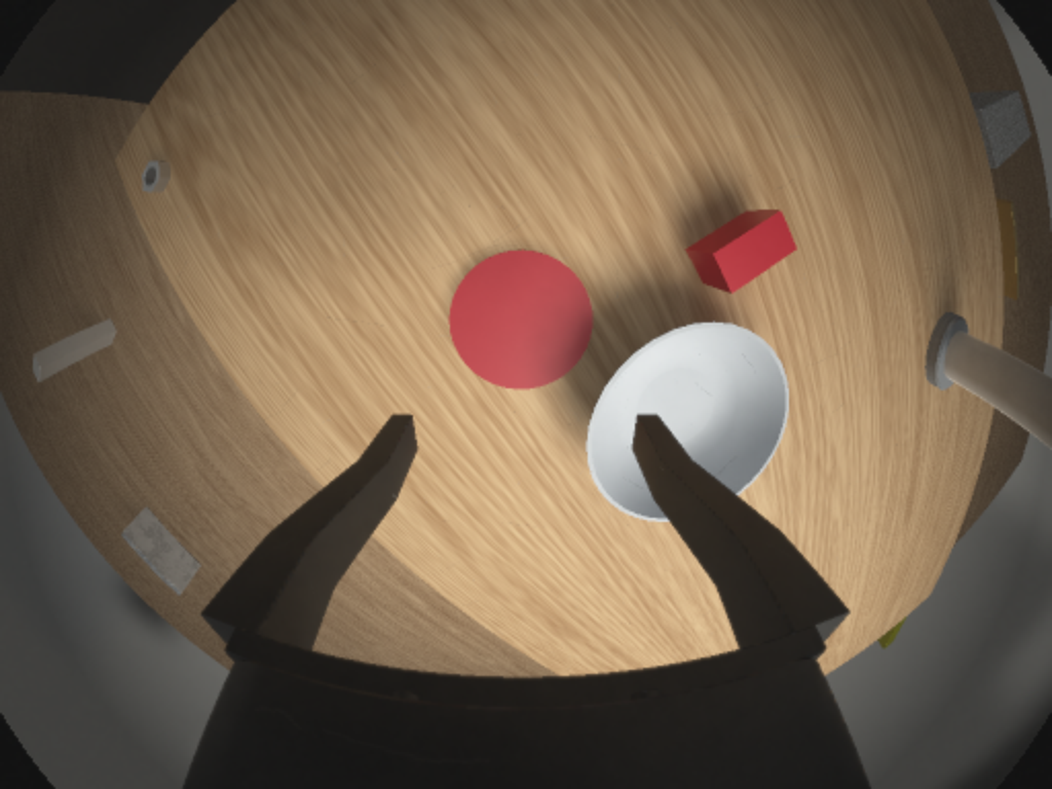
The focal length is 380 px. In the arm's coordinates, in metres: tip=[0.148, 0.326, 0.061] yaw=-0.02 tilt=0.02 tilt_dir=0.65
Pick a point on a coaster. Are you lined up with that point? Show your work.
Coaster: pixel (520, 319)
Where the gripper would land: (521, 337)
Error right in the image ≈ 0.000 m
Error up in the image ≈ 0.011 m
Image right, in the arm's axes = (cos(yaw), sin(yaw)) = (cos(-0.02), sin(-0.02)) = (1.000, -0.020)
Image up, in the arm's axes = (-sin(yaw), cos(yaw)) = (0.020, 1.000)
Move = error right * image right + error up * image up = 0.000 * (1.000, -0.020) + 0.011 * (0.020, 1.000) = (0.000, 0.011) m
New position = tip + move = (0.148, 0.326) + (0.000, 0.011) = (0.148, 0.337) m
Length of the move = sqrt(0.000^2 + 0.011^2) = 0.011 m
Lined up (within 0.02 m)? 0.011 < 0.02, so yes
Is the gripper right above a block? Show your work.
Block: pixel (742, 249)
Where the gripper would land: (521, 337)
Error right in the image ≈ 0.128 m
Error up in the image ≈ 0.066 m
Image right, in the arm's axes = (cos(yaw), sin(yaw)) = (cos(-0.02), sin(-0.02)) = (1.000, -0.020)
Image up, in the arm's axes = (-sin(yaw), cos(yaw)) = (0.020, 1.000)
Move = error right * image right + error up * image up = 0.128 * (1.000, -0.020) + 0.066 * (0.020, 1.000) = (0.129, 0.063) m
New position = tip + move = (0.148, 0.326) + (0.129, 0.063) = (0.277, 0.389) m
Length of the move = sqrt(0.129^2 + 0.063^2) = 0.144 m
Lined up (within 0.02 m)? 0.144 >= 0.02, so no
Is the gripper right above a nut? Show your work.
Nut: pixel (161, 175)
Where the gripper would land: (521, 337)
Error right in the image ≈ -0.283 m
Error up in the image ≈ 0.156 m
Image right, in the arm's axes = (cos(yaw), sin(yaw)) = (cos(-0.02), sin(-0.02)) = (1.000, -0.020)
Image up, in the arm's axes = (-sin(yaw), cos(yaw)) = (0.020, 1.000)
Move = error right * image right + error up * image up = -0.283 * (1.000, -0.020) + 0.156 * (0.020, 1.000) = (-0.280, 0.162) m
New position = tip + move = (0.148, 0.326) + (-0.280, 0.162) = (-0.132, 0.488) m
Length of the move = sqrt((-0.280)^2 + 0.162^2) = 0.323 m
Lined up (within 0.02 m)? 0.323 >= 0.02, so no
